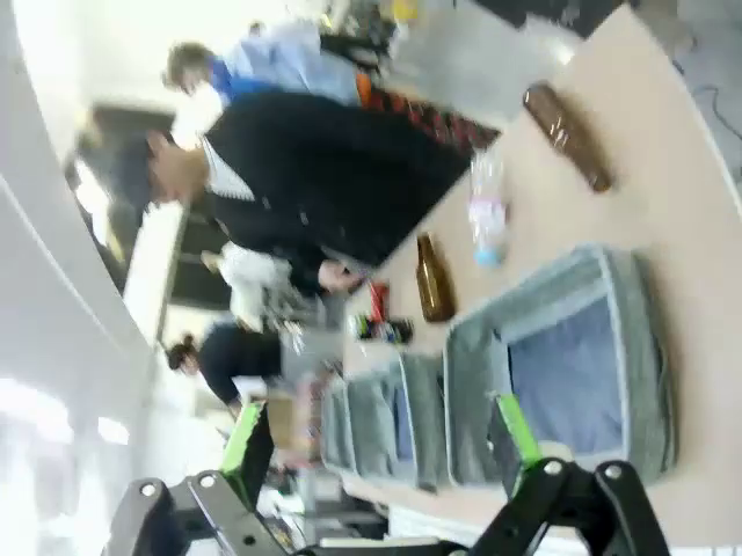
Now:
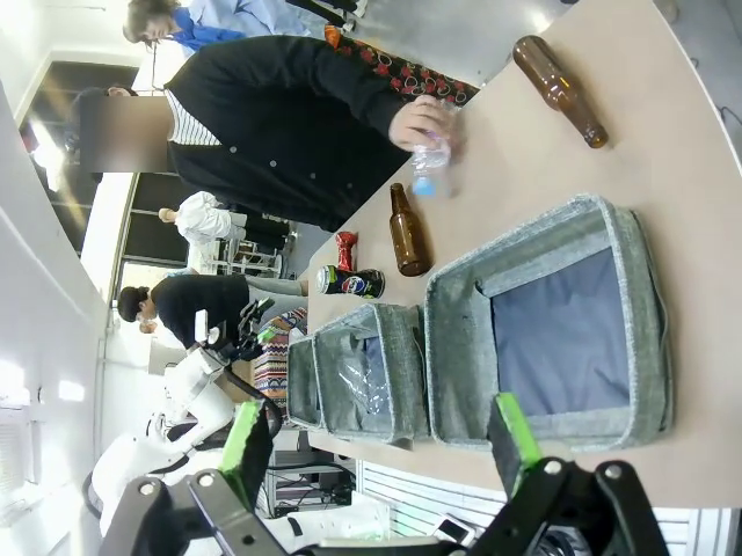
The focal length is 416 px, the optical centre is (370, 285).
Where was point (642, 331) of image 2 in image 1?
[639, 373]
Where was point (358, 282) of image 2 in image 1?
[388, 331]
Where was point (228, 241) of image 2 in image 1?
[272, 288]
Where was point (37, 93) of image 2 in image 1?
[82, 136]
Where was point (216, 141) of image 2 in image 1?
[249, 192]
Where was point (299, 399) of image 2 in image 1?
[334, 444]
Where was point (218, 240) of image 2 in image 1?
[262, 287]
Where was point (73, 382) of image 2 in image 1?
[115, 423]
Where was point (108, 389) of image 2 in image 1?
[150, 431]
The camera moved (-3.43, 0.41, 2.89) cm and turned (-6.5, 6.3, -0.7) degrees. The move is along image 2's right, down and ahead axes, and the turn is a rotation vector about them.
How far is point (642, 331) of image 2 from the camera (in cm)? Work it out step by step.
Same point in image 1: (639, 373)
Lens distortion: too large to triangulate
Depth ≈ 28.6 cm
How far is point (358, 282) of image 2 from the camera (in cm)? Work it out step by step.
Same point in image 1: (388, 331)
Lens distortion: small
With the camera's turn undone = (388, 331) rotated by (6.5, -6.3, 0.7) degrees = (342, 284)
Parallax in x = 342 - 358 = -16 px
Pixels from centre = 342 - 370 = -28 px
Depth = (focal length * move right - pixels from centre * move ahead) / parallax = (416 * (-3.43) - (-28) * 2.89) / (-16) = (-1426.88 - (-80.92)) / (-16) = -1345.96 / (-16) = 84.1 cm
